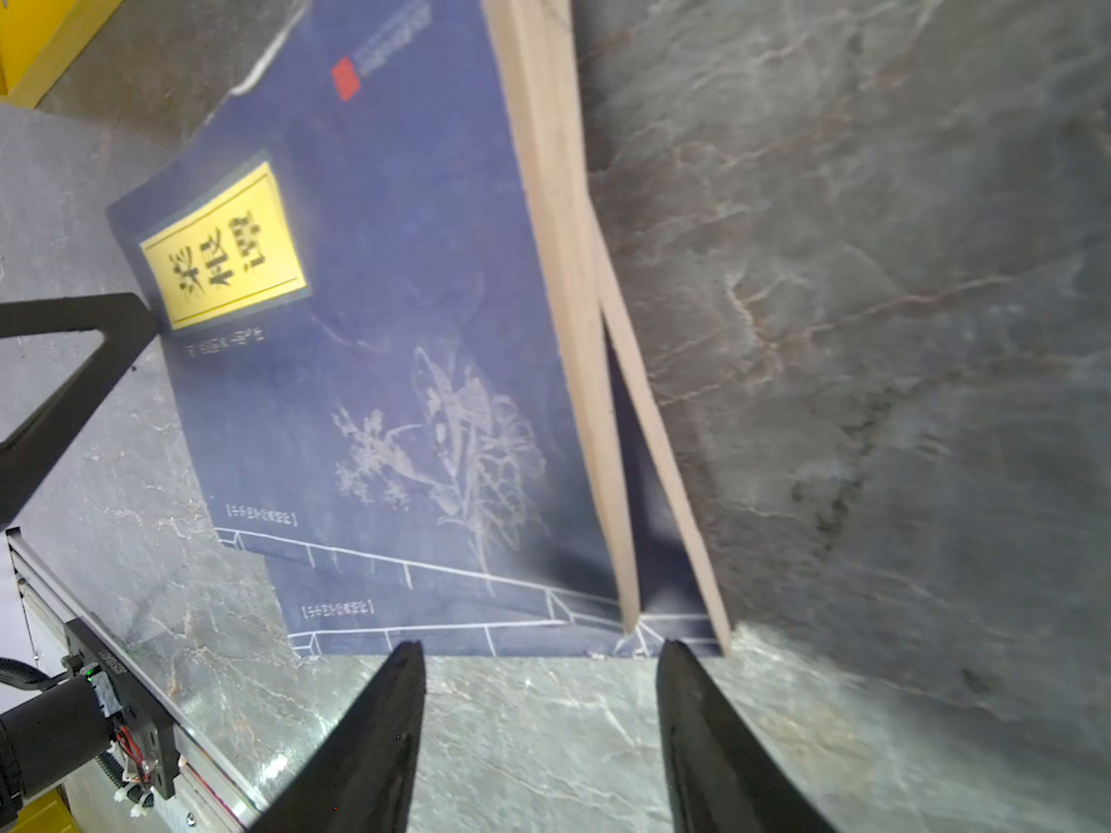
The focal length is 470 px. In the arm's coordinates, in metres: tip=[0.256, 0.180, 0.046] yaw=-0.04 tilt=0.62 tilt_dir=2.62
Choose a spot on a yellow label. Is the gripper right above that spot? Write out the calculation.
Yellow label: at (223, 262)
Going straight down, the gripper lands at: (578, 614)
Error right in the image ~ -0.115 m
Error up in the image ~ 0.079 m
Image right, in the arm's axes = (cos(yaw), sin(yaw)) = (cos(-0.04), sin(-0.04)) = (0.999, -0.040)
Image up, in the arm's axes = (-sin(yaw), cos(yaw)) = (0.040, 0.999)
Move = error right * image right + error up * image up = -0.115 * (0.999, -0.040) + 0.079 * (0.040, 0.999) = (-0.112, 0.084) m
Goal = tip + move = (0.256, 0.180) + (-0.112, 0.084) = (0.144, 0.264) m
Distance to move = sqrt((-0.112)**2 + 0.084**2) = 0.140 m
Lined up (within 0.02 m)? 0.140 >= 0.02, so no
